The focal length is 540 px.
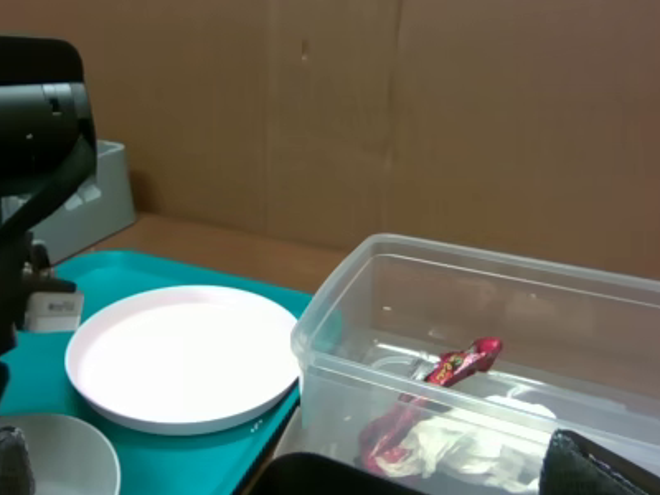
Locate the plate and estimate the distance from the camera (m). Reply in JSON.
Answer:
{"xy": [187, 355], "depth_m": 0.419}

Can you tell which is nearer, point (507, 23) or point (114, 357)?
point (114, 357)

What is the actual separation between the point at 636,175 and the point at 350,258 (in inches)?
12.55

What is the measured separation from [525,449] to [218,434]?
194mm

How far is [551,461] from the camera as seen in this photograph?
95 mm

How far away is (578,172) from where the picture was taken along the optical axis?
1.776 feet

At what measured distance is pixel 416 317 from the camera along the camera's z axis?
432mm

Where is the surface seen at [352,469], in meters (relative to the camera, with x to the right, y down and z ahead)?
(0.011, 0.116, 0.278)

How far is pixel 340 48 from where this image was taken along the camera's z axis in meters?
0.572

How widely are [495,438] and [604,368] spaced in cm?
19.3

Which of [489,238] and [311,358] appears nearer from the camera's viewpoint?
[311,358]

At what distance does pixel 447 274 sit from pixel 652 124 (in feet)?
0.846

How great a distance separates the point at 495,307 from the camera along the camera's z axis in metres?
0.409

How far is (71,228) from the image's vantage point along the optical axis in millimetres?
588

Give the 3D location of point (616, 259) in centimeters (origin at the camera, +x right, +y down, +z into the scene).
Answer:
(28.5, 1.3, 56.0)

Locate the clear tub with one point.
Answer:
[537, 299]

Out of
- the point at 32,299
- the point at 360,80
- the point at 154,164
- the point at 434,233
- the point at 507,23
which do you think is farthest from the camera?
the point at 154,164

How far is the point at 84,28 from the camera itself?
66.7 centimetres

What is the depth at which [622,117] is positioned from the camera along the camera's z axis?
512 millimetres
